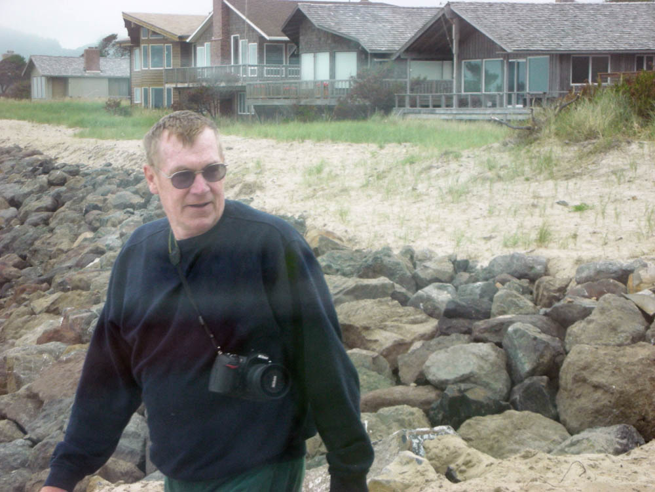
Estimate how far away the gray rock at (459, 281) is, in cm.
1670.0
